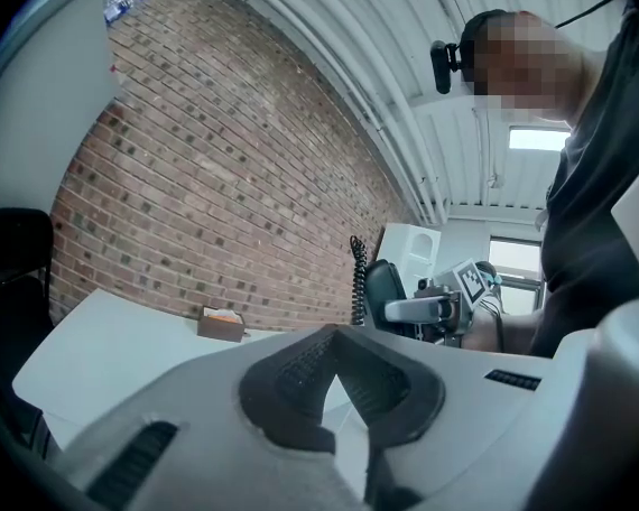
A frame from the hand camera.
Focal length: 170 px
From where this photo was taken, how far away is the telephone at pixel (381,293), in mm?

Around 207 mm.

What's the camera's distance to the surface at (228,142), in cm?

Around 68.2 cm.

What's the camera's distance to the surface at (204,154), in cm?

Around 62.9 cm.

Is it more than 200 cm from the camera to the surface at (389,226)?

No.

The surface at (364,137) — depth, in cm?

Around 133.1 cm.

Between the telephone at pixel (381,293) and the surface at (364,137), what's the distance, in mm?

Around 1648 mm.

